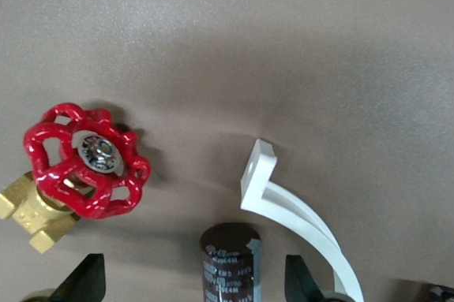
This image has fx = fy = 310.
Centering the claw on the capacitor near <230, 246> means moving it one inch to the right and one inch up.
